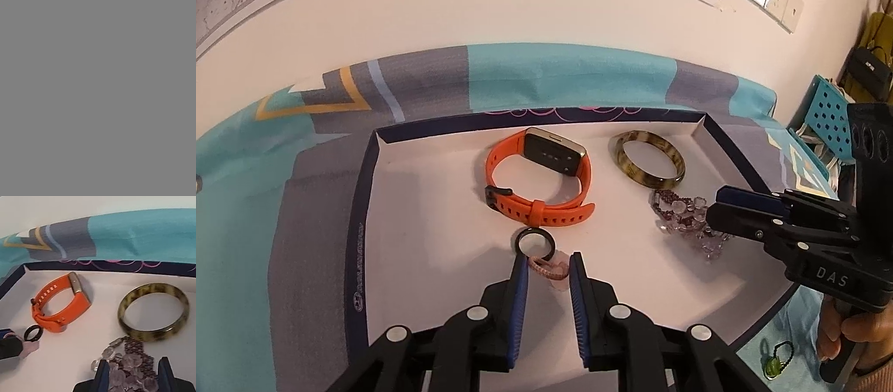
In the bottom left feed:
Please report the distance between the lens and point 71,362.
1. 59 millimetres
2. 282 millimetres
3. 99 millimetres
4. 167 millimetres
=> 4
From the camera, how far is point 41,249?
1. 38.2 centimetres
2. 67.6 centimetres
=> 1
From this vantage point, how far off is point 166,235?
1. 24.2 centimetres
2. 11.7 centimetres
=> 1
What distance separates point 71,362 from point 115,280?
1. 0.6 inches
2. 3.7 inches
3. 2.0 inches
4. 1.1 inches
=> 2
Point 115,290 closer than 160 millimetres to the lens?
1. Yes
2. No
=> 2
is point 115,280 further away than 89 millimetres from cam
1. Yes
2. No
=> 1
